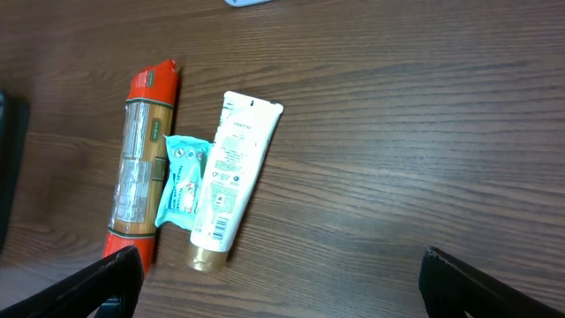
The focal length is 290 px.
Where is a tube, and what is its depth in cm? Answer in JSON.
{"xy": [250, 116], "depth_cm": 35.0}
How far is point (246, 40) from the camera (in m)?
0.396
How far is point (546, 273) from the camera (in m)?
0.245
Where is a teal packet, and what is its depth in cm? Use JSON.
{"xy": [187, 148], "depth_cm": 37.4}
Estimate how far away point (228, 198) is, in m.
0.334
